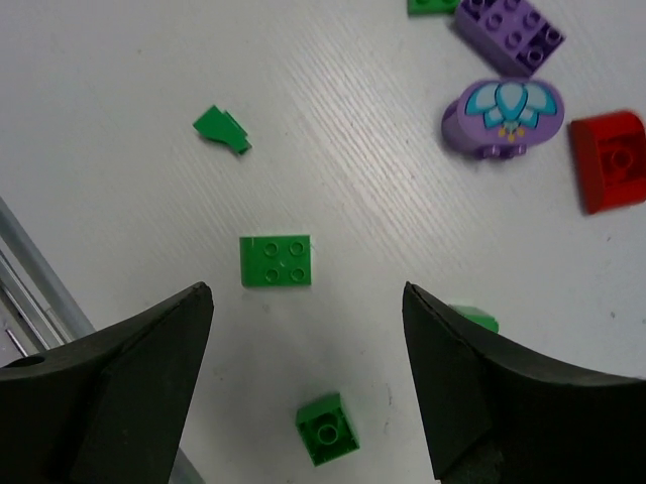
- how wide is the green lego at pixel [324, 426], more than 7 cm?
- no
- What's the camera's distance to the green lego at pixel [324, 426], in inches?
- It's roughly 10 in from the lens.
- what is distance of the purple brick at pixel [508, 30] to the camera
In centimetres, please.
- It's 24 cm away.
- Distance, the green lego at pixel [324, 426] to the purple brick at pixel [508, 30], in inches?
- approx 11 in
